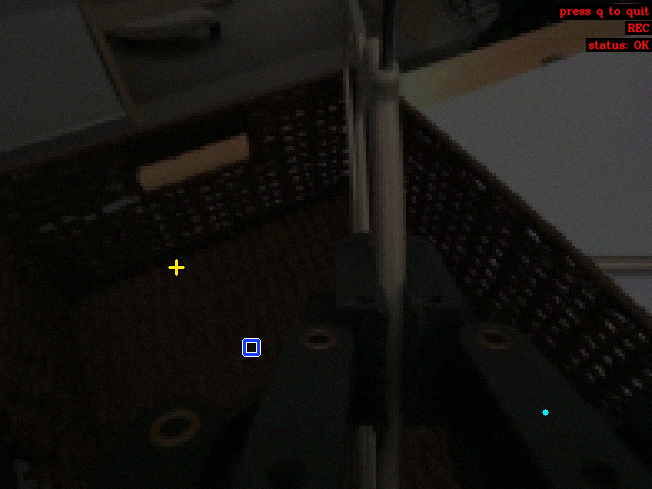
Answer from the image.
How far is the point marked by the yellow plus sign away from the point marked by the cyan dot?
0.327 m
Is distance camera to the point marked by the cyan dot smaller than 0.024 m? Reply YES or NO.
NO
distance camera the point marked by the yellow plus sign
0.349 m
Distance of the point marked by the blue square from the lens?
0.309 m
